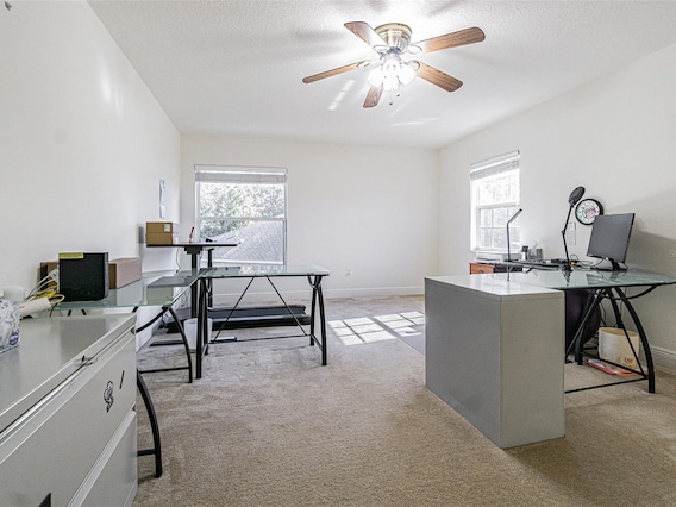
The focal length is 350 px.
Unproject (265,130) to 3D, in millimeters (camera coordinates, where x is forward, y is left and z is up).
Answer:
(5038, 1045, 1779)

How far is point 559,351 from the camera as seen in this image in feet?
6.19

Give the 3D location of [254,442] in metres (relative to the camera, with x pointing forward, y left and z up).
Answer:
(1.83, 0.44, -0.99)

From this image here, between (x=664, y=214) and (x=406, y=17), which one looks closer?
(x=406, y=17)

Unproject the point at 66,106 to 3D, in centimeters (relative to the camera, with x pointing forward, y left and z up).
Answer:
(199, 157, 85)

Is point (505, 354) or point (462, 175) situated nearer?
point (505, 354)

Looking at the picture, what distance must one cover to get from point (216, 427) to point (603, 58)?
415 centimetres

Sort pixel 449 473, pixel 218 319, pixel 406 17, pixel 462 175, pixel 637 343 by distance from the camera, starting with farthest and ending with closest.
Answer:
pixel 462 175
pixel 218 319
pixel 637 343
pixel 406 17
pixel 449 473

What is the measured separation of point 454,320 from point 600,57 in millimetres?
2745

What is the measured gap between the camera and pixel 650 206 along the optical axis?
3.03m

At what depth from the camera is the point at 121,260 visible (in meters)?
2.20

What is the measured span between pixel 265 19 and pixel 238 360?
8.75 ft

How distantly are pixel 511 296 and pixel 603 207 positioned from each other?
2429 millimetres

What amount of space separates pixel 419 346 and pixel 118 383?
8.96 feet

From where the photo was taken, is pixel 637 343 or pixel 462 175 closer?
pixel 637 343

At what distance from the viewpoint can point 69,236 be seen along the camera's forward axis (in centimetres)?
203

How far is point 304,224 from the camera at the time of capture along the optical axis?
18.8 feet

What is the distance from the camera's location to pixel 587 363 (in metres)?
2.96

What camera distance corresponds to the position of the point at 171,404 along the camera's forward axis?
2.23m

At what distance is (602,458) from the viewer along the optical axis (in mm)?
1709

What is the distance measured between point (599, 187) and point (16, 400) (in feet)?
14.2

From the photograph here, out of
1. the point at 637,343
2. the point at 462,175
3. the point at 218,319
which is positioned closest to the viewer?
the point at 637,343

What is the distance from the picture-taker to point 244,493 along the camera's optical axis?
1466 millimetres
